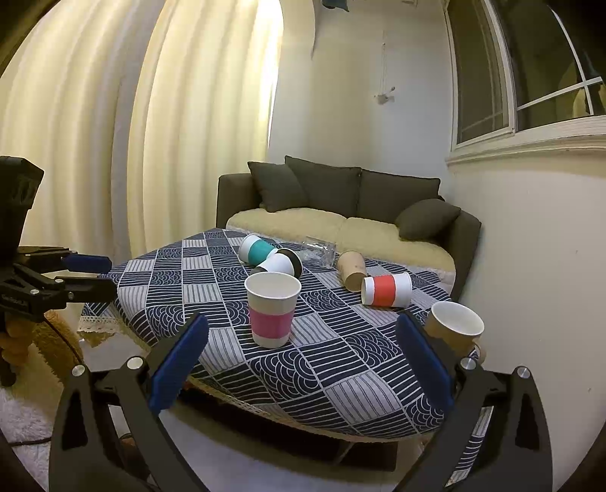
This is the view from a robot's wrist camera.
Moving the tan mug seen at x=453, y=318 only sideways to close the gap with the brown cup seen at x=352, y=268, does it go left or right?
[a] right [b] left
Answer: [b] left
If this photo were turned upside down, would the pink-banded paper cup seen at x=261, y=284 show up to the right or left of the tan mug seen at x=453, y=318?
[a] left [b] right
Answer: [b] right
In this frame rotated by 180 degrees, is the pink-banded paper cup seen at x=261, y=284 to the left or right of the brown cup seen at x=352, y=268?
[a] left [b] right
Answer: [b] right
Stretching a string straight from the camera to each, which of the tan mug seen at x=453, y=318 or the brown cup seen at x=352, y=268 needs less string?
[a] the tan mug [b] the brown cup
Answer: [a] the tan mug
